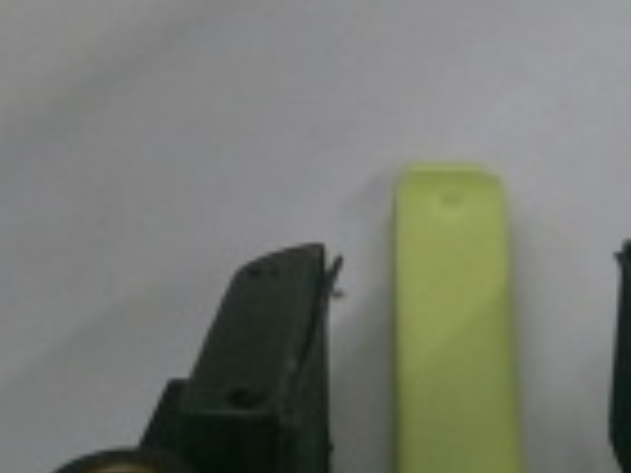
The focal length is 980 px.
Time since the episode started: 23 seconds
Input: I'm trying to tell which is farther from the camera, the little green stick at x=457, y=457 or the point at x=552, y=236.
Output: point at x=552, y=236
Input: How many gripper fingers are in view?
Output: Two fingers
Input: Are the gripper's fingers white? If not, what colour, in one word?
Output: Black
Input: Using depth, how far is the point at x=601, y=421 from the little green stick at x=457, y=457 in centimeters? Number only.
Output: 2.3
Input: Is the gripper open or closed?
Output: The gripper is open.
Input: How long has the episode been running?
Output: 23 seconds
